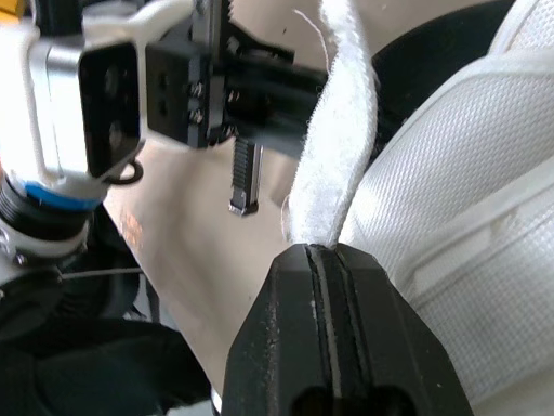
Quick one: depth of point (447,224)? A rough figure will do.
97 millimetres
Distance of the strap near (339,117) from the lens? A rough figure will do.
90 millimetres
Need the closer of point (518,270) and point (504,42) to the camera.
point (518,270)
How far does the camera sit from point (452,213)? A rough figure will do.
98 millimetres
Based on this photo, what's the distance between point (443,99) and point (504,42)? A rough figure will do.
25 millimetres
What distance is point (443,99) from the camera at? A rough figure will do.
114 millimetres
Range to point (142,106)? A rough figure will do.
163 millimetres
